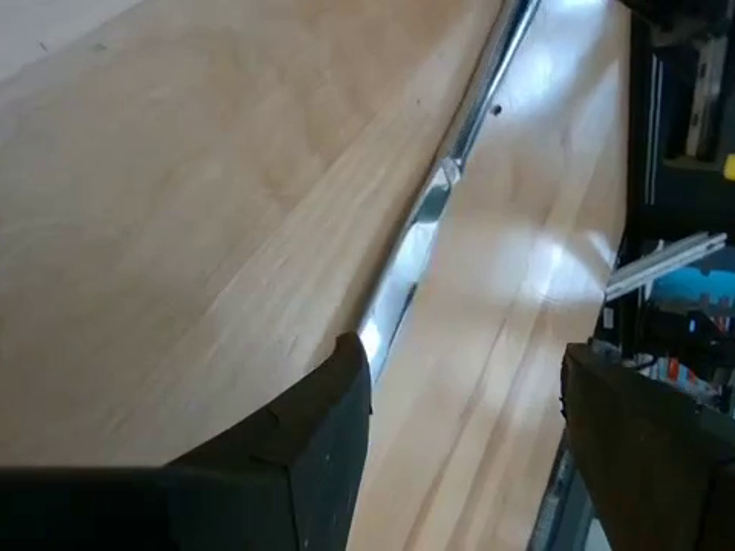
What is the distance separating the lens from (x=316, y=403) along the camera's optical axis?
0.08 metres

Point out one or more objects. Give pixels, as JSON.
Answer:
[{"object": "blade", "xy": [417, 253]}]

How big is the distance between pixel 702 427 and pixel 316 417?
53 millimetres

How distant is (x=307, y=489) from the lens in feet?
0.21

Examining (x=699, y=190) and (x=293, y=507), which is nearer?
(x=293, y=507)

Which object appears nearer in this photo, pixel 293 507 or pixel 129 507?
pixel 129 507

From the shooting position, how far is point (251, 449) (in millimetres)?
63

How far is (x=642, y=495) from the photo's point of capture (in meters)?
0.07

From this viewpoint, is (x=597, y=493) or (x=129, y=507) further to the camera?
(x=597, y=493)

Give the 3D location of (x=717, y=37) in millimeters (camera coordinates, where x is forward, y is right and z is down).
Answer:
(213, 162, -110)

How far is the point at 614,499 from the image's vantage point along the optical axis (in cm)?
7.7

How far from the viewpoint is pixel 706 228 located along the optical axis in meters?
0.54

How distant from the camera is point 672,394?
0.07 metres

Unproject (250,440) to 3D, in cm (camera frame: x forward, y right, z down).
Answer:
(6.6, -1.5, 2.1)

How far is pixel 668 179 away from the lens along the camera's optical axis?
1.772 ft

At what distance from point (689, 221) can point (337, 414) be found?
23.82 inches
